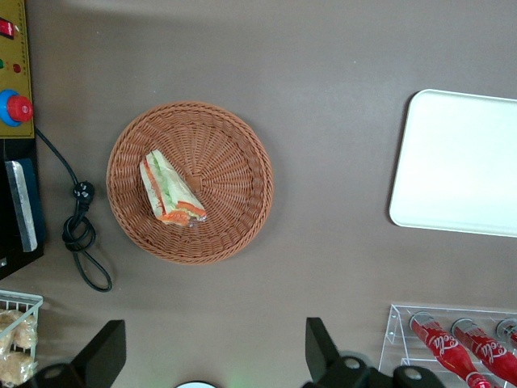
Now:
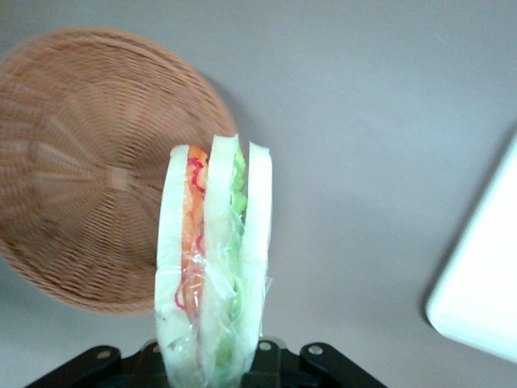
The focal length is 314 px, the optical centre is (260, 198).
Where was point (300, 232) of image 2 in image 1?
[306, 187]
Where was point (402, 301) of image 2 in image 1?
[374, 213]
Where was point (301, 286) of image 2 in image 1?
[314, 219]
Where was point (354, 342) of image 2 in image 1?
[353, 245]
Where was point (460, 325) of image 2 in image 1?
[409, 218]
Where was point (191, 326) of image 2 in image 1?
moved
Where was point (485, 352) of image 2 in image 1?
[427, 230]
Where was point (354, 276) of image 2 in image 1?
[343, 205]
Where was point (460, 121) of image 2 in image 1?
[378, 103]
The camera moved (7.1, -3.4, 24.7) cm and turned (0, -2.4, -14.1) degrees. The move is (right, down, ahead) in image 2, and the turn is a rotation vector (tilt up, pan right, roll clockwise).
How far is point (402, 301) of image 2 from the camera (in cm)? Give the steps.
Same point in image 1: (374, 213)
Lens distortion: small
With the camera's turn undone = (374, 213) rotated by (0, 2.4, 14.1) degrees = (382, 243)
Parallax in y = 243 - 301 = -58 px
Pixels from centre = 243 - 198 = 45 px
Depth = (focal length × move down - pixels from centre × move ahead) / parallax = (314 × (-3.4) - 45 × 24.7) / (-58) = (-1067.6 - 1111.5) / (-58) = -2179.1 / (-58) = 37.6 cm
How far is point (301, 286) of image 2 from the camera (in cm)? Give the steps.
Same point in image 1: (314, 219)
Lens distortion: small
With the camera's turn undone = (314, 219) rotated by (0, 2.4, 14.1) degrees = (321, 233)
Parallax in y = 233 - 286 = -53 px
Pixels from centre = 233 - 198 = 35 px
Depth = (focal length × move down - pixels from centre × move ahead) / parallax = (314 × (-3.4) - 35 × 24.7) / (-53) = (-1067.6 - 864.5) / (-53) = -1932.1 / (-53) = 36.5 cm
